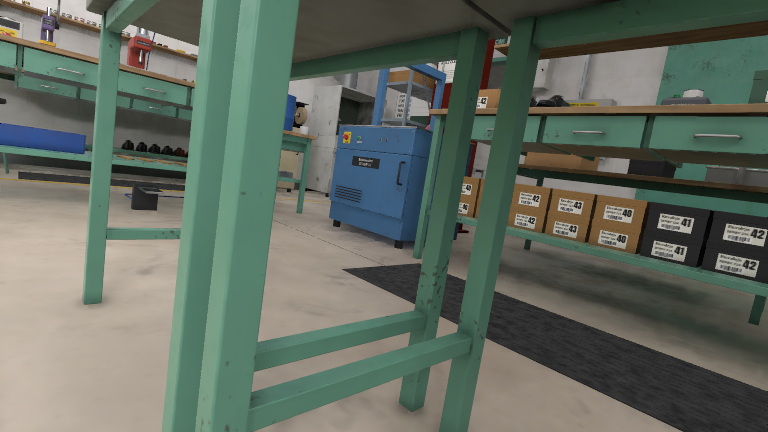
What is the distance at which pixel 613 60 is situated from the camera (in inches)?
157.21

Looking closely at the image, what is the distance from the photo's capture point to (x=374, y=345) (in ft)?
3.541

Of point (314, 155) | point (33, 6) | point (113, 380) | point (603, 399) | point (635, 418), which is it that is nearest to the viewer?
point (113, 380)

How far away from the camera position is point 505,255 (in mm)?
2938

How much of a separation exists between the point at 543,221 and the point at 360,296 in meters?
1.027

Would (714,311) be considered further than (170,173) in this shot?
No

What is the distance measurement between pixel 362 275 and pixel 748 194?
6.750 feet

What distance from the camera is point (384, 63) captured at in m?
0.900

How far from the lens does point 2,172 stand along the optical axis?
125.64 inches

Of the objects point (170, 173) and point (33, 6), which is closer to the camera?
point (33, 6)

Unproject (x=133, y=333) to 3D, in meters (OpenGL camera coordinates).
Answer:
(-0.610, -0.286, -0.942)

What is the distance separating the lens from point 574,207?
1816mm

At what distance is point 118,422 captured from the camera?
0.647 meters

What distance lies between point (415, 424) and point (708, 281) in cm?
124.1

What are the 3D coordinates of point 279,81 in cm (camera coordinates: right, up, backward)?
(-9.7, 12.5, -36.0)

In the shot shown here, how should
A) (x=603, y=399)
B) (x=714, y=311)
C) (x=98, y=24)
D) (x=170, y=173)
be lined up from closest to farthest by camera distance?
(x=603, y=399) < (x=714, y=311) < (x=98, y=24) < (x=170, y=173)

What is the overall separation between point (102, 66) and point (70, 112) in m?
4.138

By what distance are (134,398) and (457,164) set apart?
2.436 feet

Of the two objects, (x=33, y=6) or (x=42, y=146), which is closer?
(x=42, y=146)

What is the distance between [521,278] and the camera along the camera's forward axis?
2225mm

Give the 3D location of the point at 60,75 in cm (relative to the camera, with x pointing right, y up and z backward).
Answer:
(-182.1, 79.1, -217.6)

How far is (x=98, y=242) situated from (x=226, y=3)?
3.023ft

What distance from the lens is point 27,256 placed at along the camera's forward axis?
135.3 cm
